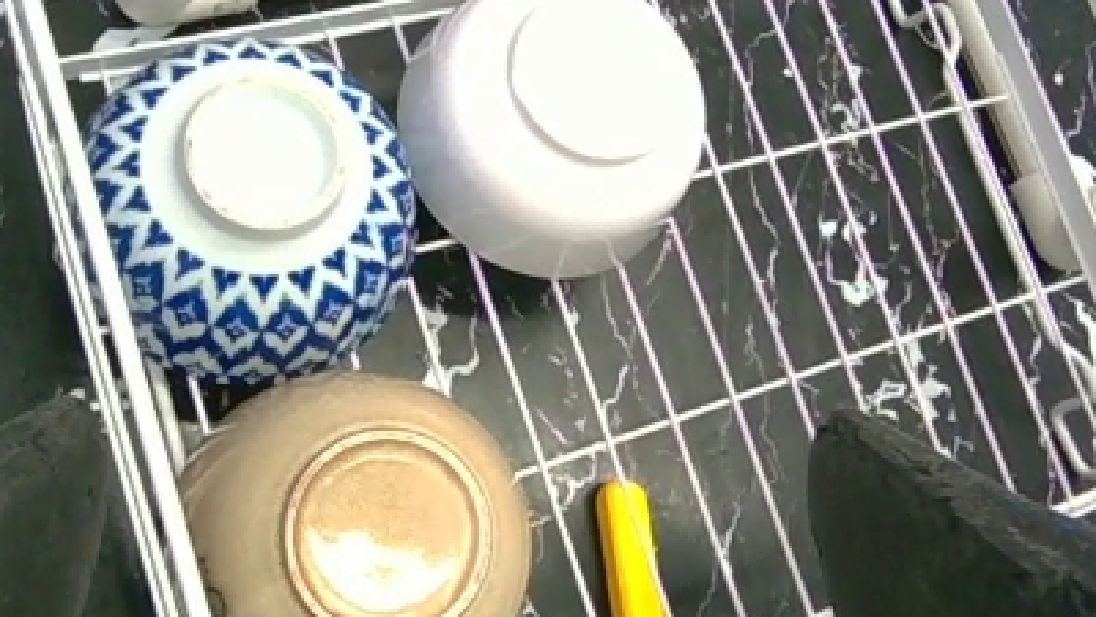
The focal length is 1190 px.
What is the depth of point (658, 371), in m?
0.47
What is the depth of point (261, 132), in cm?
34.6
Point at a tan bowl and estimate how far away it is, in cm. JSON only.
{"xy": [360, 527], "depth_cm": 31.9}
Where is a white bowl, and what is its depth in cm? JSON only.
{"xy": [554, 89], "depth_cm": 38.2}
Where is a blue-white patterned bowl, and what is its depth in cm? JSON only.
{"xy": [247, 157], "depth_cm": 34.2}
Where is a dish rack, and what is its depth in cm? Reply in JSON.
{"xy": [883, 316], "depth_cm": 51.5}
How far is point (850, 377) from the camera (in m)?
0.50
